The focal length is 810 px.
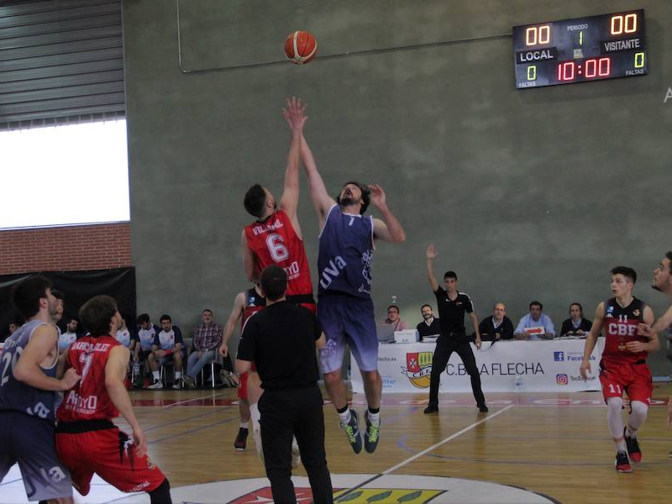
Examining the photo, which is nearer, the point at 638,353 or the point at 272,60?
the point at 638,353

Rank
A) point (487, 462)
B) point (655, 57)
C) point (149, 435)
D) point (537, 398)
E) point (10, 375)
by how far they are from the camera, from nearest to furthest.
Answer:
point (10, 375), point (487, 462), point (149, 435), point (537, 398), point (655, 57)

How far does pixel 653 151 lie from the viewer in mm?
15053

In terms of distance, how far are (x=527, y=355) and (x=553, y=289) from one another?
233cm

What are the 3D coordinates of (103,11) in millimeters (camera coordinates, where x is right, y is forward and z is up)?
(-5164, 18041, 5351)

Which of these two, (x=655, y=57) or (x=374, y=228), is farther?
(x=655, y=57)

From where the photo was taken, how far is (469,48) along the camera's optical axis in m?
16.0

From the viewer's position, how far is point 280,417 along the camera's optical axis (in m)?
4.58

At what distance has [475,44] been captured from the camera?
16.0m

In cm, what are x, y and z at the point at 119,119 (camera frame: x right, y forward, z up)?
(-484, 1815, 296)

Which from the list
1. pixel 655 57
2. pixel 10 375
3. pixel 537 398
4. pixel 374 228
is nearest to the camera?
pixel 10 375

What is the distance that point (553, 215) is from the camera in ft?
50.8

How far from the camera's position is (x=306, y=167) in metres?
6.16

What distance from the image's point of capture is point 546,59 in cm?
1523

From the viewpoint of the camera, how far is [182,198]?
1754 cm

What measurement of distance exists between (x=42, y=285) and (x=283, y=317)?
4.67 ft

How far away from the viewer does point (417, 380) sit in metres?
14.0

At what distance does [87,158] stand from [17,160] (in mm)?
1810

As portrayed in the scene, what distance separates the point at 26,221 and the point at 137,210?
292 centimetres

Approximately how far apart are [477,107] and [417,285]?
3.68 metres

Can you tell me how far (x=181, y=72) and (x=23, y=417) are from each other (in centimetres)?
1405

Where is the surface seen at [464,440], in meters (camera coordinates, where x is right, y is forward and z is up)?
(1.38, 8.79, -2.03)
